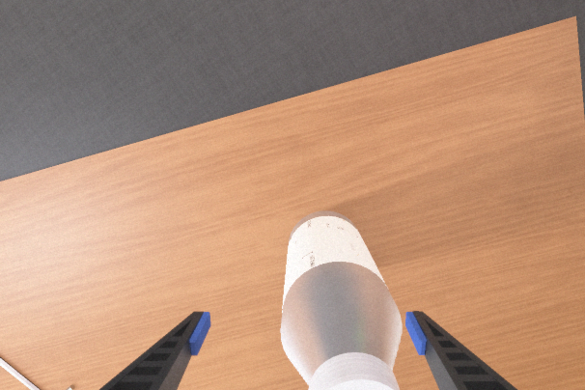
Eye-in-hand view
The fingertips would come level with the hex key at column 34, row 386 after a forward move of 14 centimeters.
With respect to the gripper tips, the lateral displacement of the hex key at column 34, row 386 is 21 centimeters to the left.
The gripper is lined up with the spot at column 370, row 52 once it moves 4 centimeters to the right and 10 centimeters up.
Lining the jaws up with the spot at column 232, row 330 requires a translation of 6 centimeters to the left and 10 centimeters down.
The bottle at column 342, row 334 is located 2 centimeters from the end effector's fingertips.
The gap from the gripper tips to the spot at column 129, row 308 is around 21 centimeters.
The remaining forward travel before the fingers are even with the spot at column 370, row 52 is 15 centimeters.
